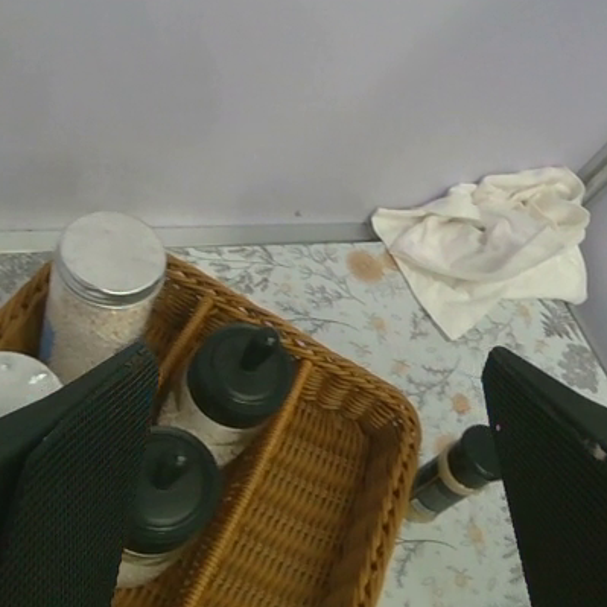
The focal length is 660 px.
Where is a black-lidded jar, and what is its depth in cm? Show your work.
Position in the image: (460, 470)
Edges: (438, 455), (463, 498)
Span in the image = sqrt((463 - 438)^2 + (498 - 455)^2) = 50 px
Real span ≈ 3.5 cm
Distance from the camera = focal length * real span / span in the image = 660 * 3.5 / 50 = 46.2 cm
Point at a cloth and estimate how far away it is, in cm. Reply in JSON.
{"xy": [483, 247], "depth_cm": 68.2}
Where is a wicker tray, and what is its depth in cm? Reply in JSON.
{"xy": [282, 572], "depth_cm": 44.5}
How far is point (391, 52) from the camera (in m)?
0.518
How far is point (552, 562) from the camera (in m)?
0.104
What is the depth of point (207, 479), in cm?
34.8
